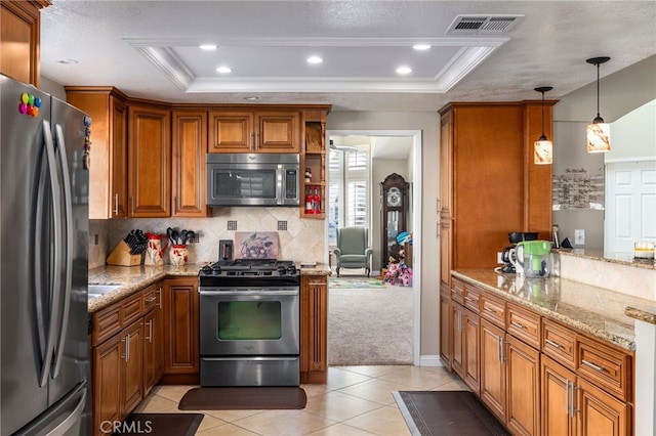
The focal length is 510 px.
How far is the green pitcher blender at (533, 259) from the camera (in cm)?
369.1
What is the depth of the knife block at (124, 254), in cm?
442.6
